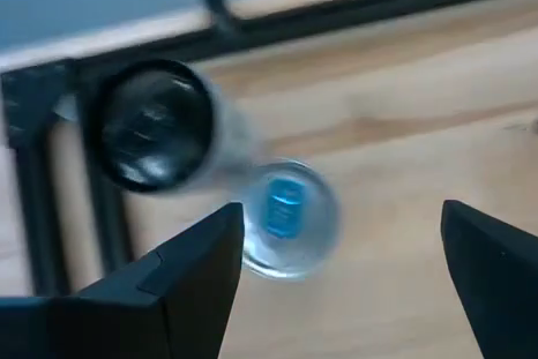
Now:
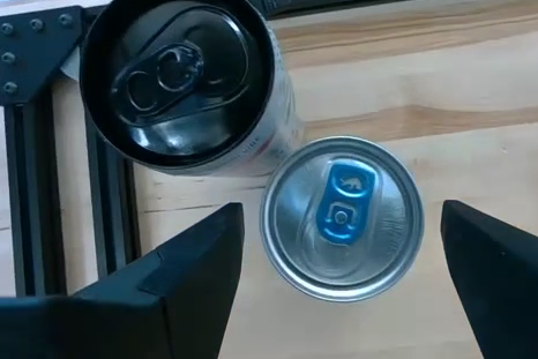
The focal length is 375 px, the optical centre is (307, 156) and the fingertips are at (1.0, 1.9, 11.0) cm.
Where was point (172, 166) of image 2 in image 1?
[155, 193]
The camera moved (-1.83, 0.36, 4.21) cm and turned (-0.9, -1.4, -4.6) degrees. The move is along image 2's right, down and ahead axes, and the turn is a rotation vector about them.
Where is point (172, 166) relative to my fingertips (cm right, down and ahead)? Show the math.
Same point in image 1: (155, 193)
Lens distortion: small
Without the rotation = (155, 193) rotated by (0.9, 1.4, 4.6) degrees = (164, 175)
Shift in y = 175 - 166 = 9 px, too small to triangulate
Depth by eye ≈ 10.1 cm
Right of the camera = (x - centre x) · depth / focal length = (172 - 307) · 10.1 / 375 = -3.6 cm
Down from the camera = (y - centre y) · depth / focal length = (166 - 156) · 10.1 / 375 = 0.3 cm
Offset = (right, down, depth) - fingertips = (-3.6, 0.3, 10.1) - (1.0, 1.9, 11.0) = (-4.6, -1.6, -0.9) cm
Between the fingers? no
